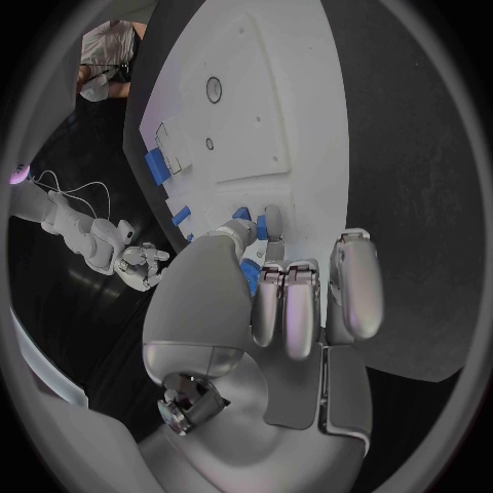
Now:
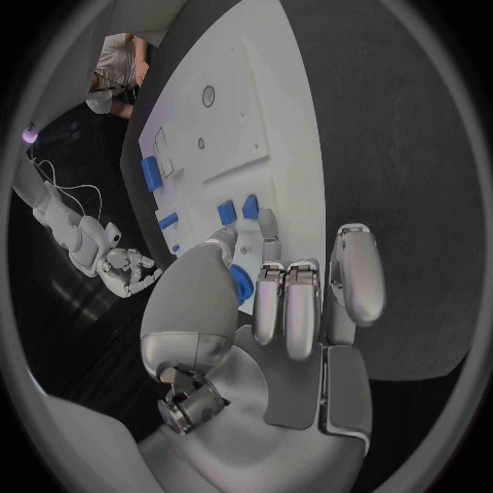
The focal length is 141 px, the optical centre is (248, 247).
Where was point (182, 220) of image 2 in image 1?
[195, 214]
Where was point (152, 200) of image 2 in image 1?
[161, 190]
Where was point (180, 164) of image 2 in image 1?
[188, 161]
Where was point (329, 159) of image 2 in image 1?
[357, 185]
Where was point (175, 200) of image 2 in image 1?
[185, 193]
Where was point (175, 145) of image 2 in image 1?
[180, 140]
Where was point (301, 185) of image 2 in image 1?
[323, 206]
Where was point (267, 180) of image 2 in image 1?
[287, 196]
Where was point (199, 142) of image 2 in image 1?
[207, 142]
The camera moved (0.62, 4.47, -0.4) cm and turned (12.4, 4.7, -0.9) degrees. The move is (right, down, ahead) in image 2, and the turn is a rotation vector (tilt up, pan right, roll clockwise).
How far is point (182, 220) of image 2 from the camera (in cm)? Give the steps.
Match in image 1: (195, 214)
Lens distortion: too large to triangulate
Estimated depth: about 25.8 cm
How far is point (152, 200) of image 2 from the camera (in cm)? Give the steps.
Match in image 1: (161, 190)
Lens distortion: too large to triangulate
Estimated depth: about 36.0 cm
